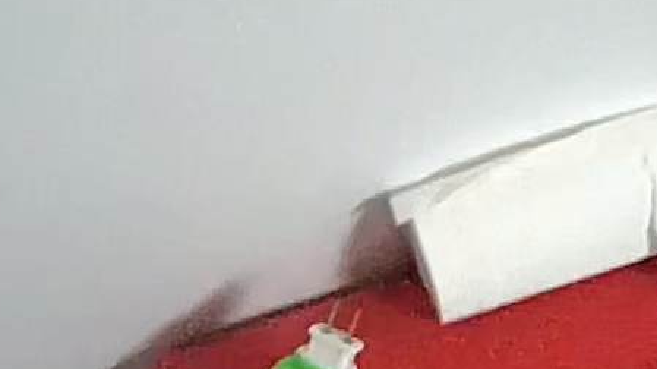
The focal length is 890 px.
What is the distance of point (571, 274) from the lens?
468 millimetres

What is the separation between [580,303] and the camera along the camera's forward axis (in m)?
0.722

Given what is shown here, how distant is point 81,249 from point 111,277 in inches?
1.40

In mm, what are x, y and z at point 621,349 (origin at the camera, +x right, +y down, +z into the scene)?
(240, 135, 709)

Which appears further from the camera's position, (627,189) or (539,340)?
(539,340)

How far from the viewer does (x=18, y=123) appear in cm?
66.2

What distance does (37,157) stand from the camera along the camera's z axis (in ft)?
2.224

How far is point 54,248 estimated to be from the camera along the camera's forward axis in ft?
2.321

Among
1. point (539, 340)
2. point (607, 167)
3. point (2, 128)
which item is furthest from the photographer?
point (539, 340)

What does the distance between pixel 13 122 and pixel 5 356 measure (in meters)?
0.183

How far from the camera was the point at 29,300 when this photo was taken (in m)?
0.707

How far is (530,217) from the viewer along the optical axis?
0.458 m

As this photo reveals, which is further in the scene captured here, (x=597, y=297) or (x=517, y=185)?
(x=597, y=297)

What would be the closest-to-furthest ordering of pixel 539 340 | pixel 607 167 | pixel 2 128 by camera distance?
pixel 607 167
pixel 2 128
pixel 539 340

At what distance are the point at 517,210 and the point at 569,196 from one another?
29 millimetres

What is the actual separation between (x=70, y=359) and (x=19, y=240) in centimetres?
11.1

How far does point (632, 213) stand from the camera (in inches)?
17.93

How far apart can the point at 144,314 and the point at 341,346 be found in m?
0.374

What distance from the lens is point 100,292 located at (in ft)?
2.410

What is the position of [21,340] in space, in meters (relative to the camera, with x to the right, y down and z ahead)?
(-0.237, 0.121, 0.709)

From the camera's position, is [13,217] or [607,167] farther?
[13,217]

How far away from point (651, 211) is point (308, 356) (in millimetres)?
195

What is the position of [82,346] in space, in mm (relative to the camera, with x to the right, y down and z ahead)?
(-198, 131, 738)
